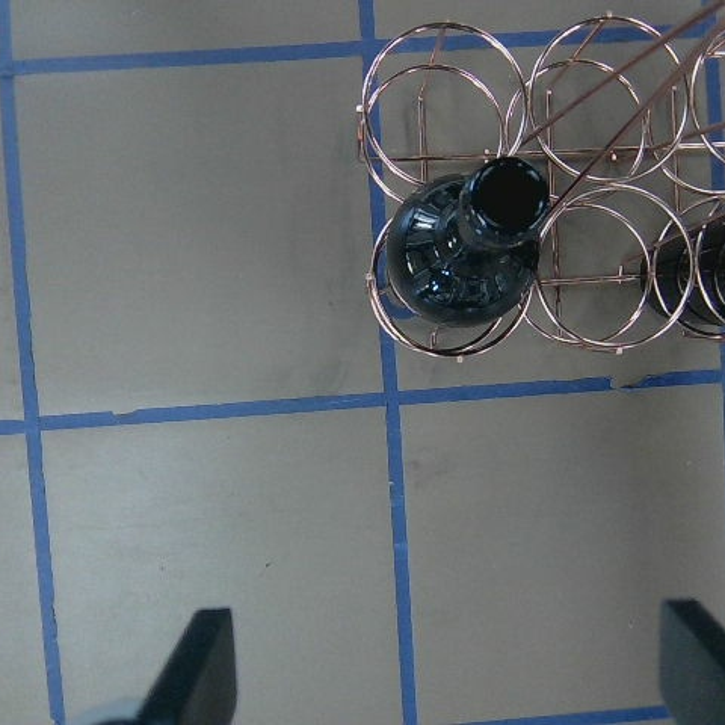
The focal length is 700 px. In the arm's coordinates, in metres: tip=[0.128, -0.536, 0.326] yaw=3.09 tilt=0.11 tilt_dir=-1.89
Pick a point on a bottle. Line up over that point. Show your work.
Bottle: pixel (465, 234)
Spot straight below the gripper: (396, 454)
Gap right in the image ≈ 0.019 m
Gap up in the image ≈ 0.106 m
Image right, in the arm's axes = (cos(yaw), sin(yaw)) = (cos(3.09), sin(3.09)) = (-0.999, 0.052)
Image up, in the arm's axes = (-sin(yaw), cos(yaw)) = (-0.052, -0.999)
Move = gap right × image right + gap up × image up = 0.019 × (-0.999, 0.052) + 0.106 × (-0.052, -0.999) = (-0.024, -0.105) m
Goal = tip + move = (0.128, -0.536) + (-0.024, -0.105) = (0.104, -0.641) m
Distance to move = √((-0.024)² + (-0.105)²) = 0.108 m
Lined up to begin with (within 0.02 m)? 0.108 ≥ 0.02, so no
